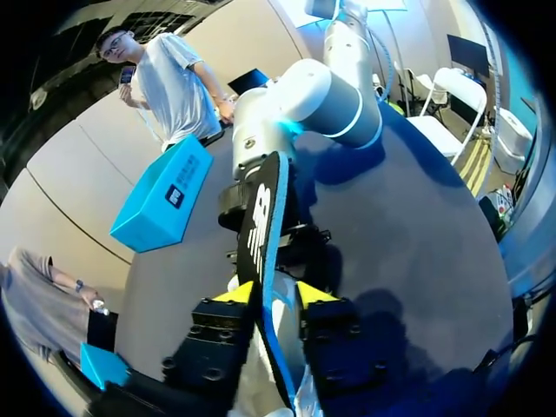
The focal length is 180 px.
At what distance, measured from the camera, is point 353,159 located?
34.3 cm

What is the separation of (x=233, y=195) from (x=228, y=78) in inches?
87.07

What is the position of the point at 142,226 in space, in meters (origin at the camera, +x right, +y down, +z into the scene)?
(-0.342, 0.034, 0.380)

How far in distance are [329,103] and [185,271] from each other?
41.7 centimetres

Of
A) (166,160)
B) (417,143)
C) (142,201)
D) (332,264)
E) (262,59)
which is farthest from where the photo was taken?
(262,59)

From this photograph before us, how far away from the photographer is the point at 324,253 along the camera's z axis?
257 mm

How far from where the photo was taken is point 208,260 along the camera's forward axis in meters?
0.352

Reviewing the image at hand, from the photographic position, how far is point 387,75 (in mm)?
1224

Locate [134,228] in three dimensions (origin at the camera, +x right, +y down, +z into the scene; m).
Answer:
(-0.389, 0.044, 0.391)

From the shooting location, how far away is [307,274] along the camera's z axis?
0.246 meters

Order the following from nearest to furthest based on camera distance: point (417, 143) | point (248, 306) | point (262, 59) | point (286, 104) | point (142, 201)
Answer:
1. point (248, 306)
2. point (286, 104)
3. point (417, 143)
4. point (142, 201)
5. point (262, 59)

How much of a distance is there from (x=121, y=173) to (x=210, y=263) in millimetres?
1927

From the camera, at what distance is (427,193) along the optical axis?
22.4 centimetres

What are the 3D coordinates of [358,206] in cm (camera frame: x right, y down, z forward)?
(13.2, -1.1, 27.6)

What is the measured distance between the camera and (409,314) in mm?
151

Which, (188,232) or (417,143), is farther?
(188,232)

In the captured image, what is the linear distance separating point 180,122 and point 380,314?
1035 mm

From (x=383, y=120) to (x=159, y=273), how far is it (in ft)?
2.362

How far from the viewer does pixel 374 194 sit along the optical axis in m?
0.274

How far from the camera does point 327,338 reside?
0.207 feet

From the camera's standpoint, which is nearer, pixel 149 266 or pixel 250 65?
pixel 149 266

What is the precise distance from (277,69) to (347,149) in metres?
1.868

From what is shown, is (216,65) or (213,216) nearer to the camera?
(213,216)
